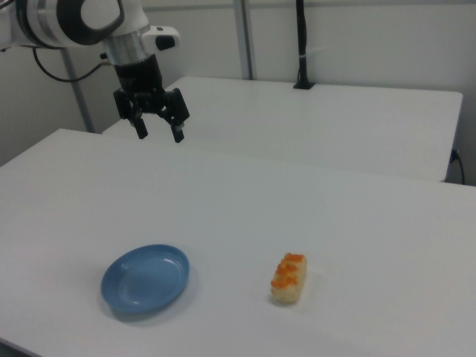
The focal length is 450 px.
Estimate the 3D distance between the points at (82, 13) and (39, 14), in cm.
7.0
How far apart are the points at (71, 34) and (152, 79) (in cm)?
17.2
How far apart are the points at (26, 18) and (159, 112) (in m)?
0.259
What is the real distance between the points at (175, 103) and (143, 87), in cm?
6.3
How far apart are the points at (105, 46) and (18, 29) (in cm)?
13.1
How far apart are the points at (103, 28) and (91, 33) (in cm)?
2.0
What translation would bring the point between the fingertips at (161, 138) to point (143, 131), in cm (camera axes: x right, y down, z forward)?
-4.0, -1.6, 1.4
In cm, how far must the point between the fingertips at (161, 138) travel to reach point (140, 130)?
4.8
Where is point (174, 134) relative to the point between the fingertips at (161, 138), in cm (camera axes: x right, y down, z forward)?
3.1, -0.4, -4.0
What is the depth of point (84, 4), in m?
0.645
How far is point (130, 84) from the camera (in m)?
0.792
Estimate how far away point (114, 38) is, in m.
0.740
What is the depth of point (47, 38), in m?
0.683
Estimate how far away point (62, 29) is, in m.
0.648
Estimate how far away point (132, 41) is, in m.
0.747
